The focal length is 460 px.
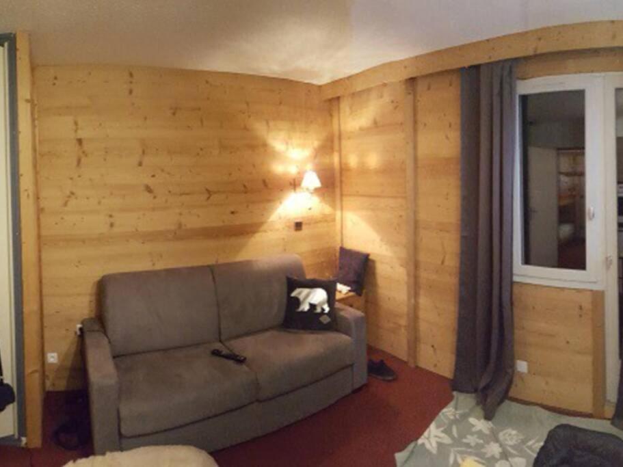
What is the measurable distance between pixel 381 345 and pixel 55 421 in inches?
103

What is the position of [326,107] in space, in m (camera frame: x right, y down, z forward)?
(0.15, -1.24, 4.58)

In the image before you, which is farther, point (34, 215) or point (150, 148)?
point (150, 148)

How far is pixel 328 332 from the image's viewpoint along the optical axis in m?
3.39

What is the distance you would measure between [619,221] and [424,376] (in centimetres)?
177

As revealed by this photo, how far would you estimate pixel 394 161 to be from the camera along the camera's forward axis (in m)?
3.96

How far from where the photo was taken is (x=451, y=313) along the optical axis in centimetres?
361

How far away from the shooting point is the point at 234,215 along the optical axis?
397 centimetres

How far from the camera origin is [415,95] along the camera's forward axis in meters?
3.76

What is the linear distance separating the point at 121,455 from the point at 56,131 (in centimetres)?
251

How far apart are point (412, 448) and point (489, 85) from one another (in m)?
2.41

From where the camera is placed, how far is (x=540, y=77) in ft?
10.2

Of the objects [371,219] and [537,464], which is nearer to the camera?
[537,464]

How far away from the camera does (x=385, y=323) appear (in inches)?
165

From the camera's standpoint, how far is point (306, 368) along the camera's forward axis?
300 centimetres

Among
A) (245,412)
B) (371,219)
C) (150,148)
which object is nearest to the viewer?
(245,412)

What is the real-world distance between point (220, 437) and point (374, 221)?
7.48ft

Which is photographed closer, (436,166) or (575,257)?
(575,257)

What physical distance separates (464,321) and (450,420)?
71 centimetres

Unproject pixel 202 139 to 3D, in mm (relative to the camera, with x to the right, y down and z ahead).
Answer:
(-899, -769, 3794)

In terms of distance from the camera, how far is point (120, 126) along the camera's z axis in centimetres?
351

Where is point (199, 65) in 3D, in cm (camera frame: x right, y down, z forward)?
(-88, -132, 361)

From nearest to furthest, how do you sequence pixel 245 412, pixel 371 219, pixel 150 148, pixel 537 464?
pixel 537 464, pixel 245 412, pixel 150 148, pixel 371 219
